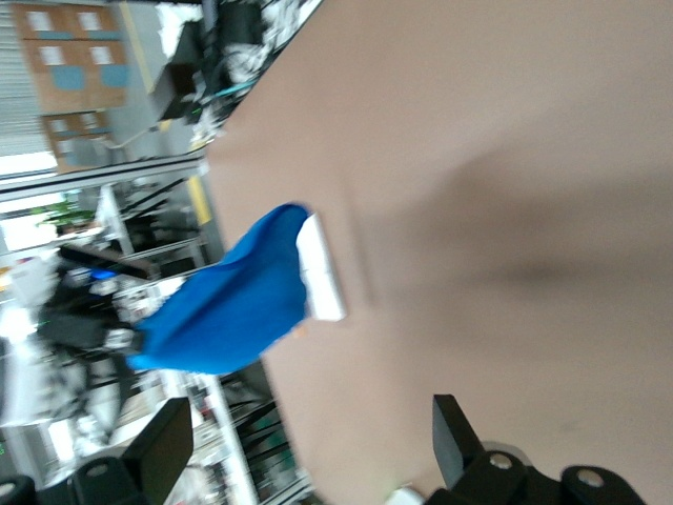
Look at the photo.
> Point x=488, y=452 and point x=133, y=168: which one is nearer to the camera?
point x=488, y=452
> How far is point x=154, y=455 from me, looking through this camera? [mm] A rough figure will do.
118 mm
> Would you say point x=94, y=181 is behind point x=443, y=444, depth-wise, from the camera's view?
yes
> Would you say point x=293, y=372 is behind point x=209, y=37, depth-wise, from the camera's view?
yes
> How distant is point x=443, y=444 from point x=293, y=372? [mm] A rough figure will do.
1105 mm
